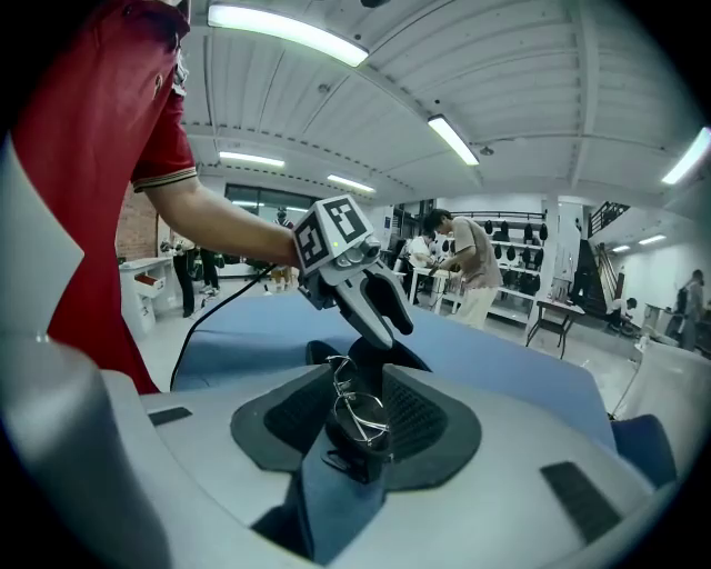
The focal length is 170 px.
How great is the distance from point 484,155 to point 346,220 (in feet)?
9.575

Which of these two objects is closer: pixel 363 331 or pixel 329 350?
pixel 363 331

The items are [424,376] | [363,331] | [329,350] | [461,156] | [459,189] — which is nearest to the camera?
[424,376]

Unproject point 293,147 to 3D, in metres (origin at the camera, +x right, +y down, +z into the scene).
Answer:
(-1.237, -2.597, 2.556)

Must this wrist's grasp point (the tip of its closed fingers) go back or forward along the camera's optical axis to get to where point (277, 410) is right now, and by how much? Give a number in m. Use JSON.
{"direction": "back", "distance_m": 0.052}

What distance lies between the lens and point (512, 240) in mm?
2313

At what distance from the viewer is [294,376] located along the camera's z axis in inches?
3.06

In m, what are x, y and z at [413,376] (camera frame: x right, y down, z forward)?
(0.030, 0.050, 0.082)

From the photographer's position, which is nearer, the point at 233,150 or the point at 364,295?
the point at 364,295

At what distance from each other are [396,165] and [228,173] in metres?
4.161

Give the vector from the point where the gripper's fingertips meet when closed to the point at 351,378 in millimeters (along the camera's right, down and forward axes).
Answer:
(-3, 73, 99)

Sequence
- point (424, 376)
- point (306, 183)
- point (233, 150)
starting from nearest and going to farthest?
point (424, 376), point (233, 150), point (306, 183)

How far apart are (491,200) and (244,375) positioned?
16.043ft

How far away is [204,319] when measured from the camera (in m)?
0.294

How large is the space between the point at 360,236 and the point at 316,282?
7.8cm

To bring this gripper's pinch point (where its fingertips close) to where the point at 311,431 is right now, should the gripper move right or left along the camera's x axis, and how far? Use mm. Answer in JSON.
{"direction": "left", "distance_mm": 20}

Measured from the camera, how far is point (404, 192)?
4.308 metres

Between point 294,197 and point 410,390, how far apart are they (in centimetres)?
539.7

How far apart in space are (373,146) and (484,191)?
8.884 ft

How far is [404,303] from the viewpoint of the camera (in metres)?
0.237

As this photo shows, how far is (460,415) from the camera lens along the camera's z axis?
48 mm

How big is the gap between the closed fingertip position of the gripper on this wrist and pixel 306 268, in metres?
0.132

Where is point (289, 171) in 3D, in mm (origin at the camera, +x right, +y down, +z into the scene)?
(-1743, -2810, 3580)

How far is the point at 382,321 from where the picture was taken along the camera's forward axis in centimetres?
19.7

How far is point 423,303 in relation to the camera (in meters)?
3.248

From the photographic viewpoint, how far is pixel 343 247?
0.177 m

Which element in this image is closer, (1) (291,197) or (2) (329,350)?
(2) (329,350)
